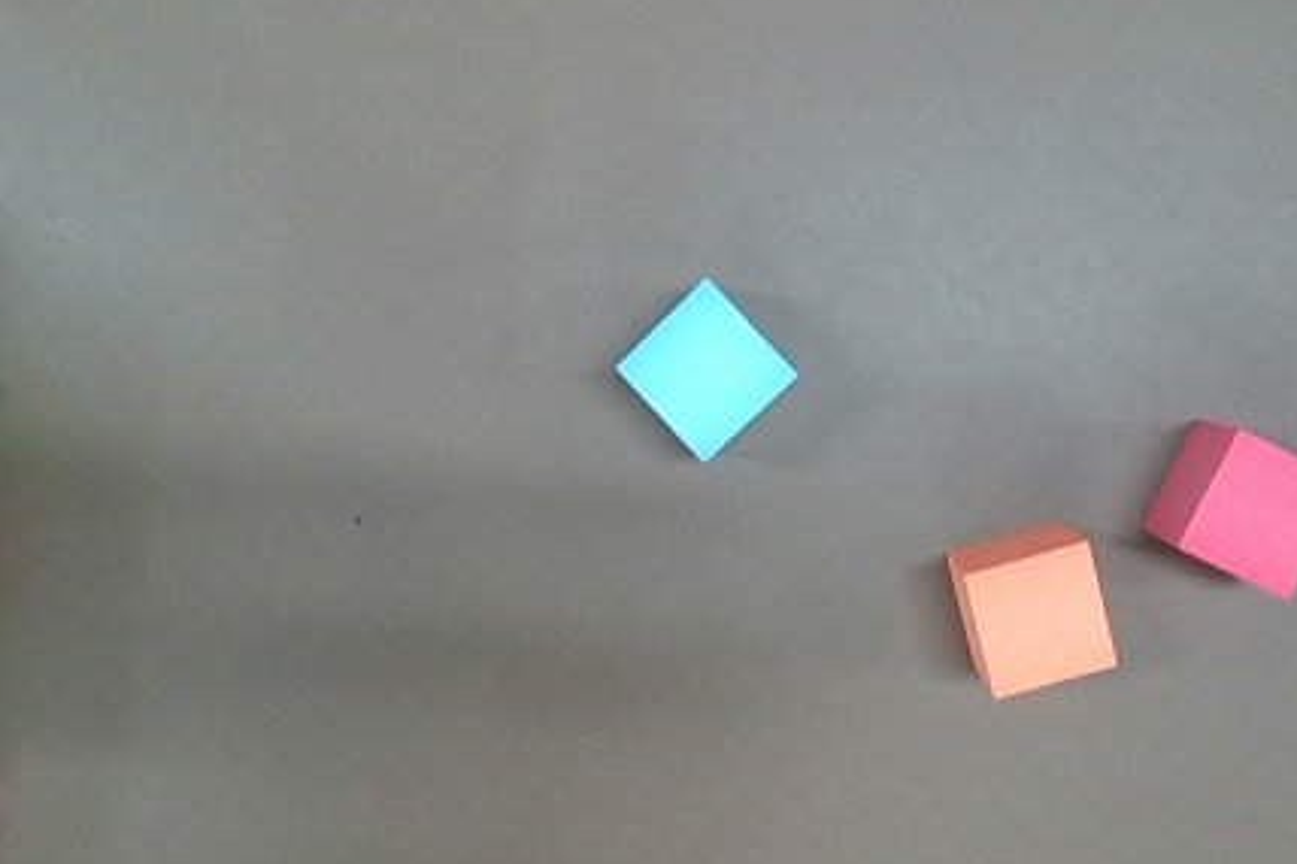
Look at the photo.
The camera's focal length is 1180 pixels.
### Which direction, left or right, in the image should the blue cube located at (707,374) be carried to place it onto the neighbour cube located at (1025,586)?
Right

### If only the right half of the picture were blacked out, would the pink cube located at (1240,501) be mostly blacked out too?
Yes

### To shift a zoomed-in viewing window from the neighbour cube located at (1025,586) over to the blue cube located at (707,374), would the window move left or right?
Left

